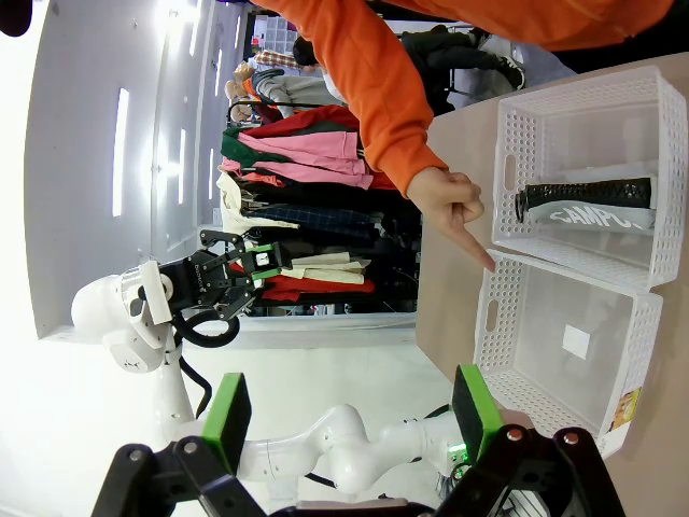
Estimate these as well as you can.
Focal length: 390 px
How far into the scene is the spot at (x=62, y=58), counting from the camera?
1.70 meters
Straight-line distance, the spot at (x=90, y=21) to the spot at (x=508, y=287)?
3.03 meters
Of the spot at (x=508, y=287) and the spot at (x=286, y=181), which is a longer way from the camera?
the spot at (x=286, y=181)
